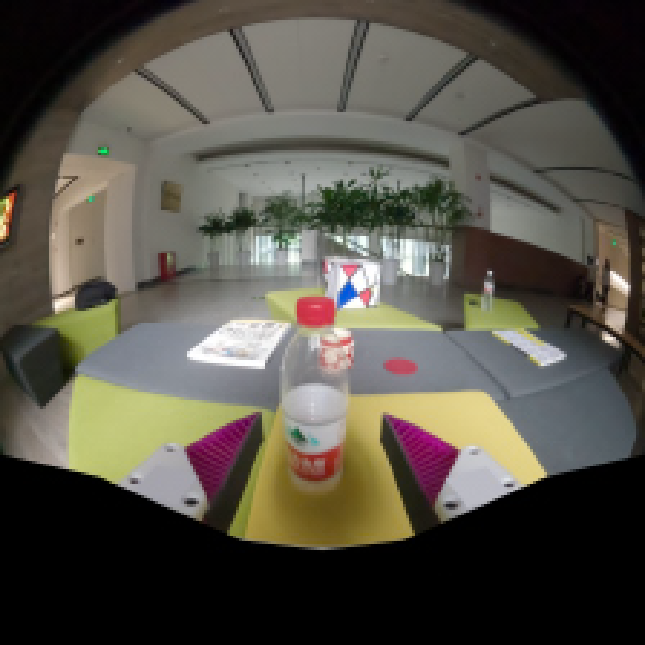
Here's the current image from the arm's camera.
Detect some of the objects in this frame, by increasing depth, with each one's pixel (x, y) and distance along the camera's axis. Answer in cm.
- plastic bottle with red cap: [315, 367], 19.8 cm
- red and white can: [338, 349], 20.7 cm
- red round coaster: [398, 367], 64.3 cm
- yellow and white booklet: [251, 344], 74.3 cm
- colorful geometric box: [352, 283], 110.6 cm
- green potted plant: [338, 208], 357.9 cm
- green potted plant: [441, 205], 358.0 cm
- green potted plant: [398, 208], 366.8 cm
- red fire extinguisher box: [165, 260], 439.4 cm
- green potted plant: [243, 220], 574.7 cm
- green potted plant: [214, 226], 577.2 cm
- green potted plant: [280, 211], 579.3 cm

